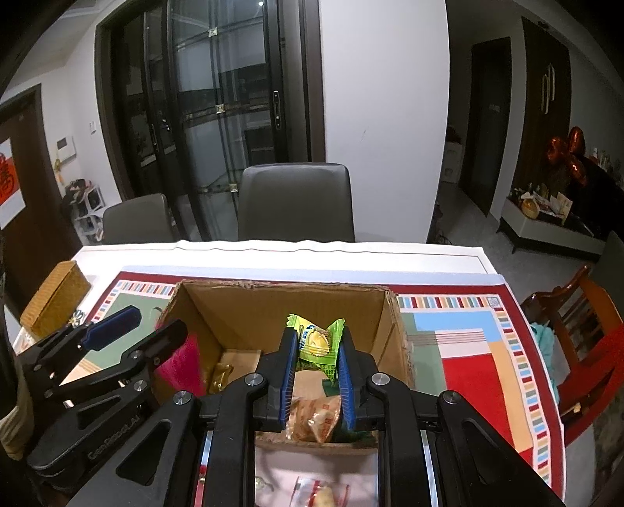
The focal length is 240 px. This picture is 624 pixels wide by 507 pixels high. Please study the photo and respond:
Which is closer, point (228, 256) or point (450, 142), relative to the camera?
point (228, 256)

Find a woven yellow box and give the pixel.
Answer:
(55, 300)

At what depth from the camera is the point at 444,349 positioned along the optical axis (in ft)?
1.056

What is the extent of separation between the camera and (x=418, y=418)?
63 millimetres

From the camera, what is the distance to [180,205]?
5.064 feet

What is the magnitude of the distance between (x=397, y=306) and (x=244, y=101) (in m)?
1.300

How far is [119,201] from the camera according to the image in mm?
1350

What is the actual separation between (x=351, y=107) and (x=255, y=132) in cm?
54.1

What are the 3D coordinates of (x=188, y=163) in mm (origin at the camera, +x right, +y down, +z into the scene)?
(-808, -671, 1272)

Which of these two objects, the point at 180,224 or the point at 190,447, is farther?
the point at 180,224

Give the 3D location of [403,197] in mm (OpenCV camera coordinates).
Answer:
(457, -368, 1156)

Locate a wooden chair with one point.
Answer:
(577, 324)

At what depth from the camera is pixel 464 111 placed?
219.3cm

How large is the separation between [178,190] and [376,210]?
135.5 cm

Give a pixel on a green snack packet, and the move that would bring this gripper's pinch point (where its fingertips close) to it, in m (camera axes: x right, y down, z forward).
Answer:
(316,347), offset (-0.001, 0.001, -0.018)

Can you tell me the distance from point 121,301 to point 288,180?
1.949 feet

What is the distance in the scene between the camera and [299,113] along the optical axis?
3.358 ft

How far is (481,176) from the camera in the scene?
2168 millimetres

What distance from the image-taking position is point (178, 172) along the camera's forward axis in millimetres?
1359

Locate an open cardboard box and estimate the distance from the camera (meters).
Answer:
[281, 288], 0.237 meters

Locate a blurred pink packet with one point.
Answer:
(179, 367)

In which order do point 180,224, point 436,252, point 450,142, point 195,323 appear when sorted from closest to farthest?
1. point 195,323
2. point 436,252
3. point 180,224
4. point 450,142
